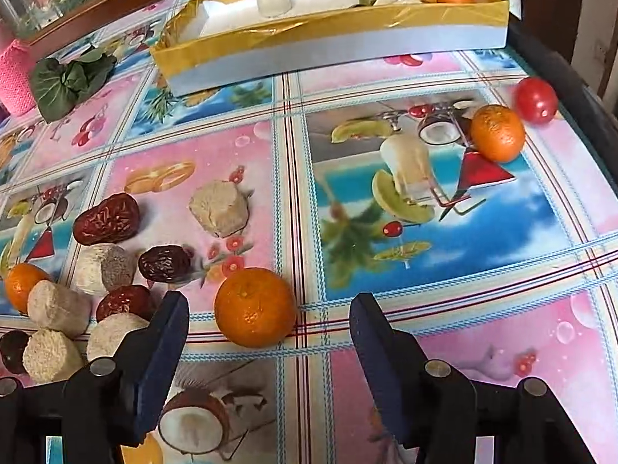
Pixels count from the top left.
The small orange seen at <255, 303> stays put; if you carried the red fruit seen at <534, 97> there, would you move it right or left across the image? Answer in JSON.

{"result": "left"}

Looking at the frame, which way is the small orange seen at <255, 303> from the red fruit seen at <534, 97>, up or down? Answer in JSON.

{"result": "down"}

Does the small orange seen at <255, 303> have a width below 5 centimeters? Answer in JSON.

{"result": true}

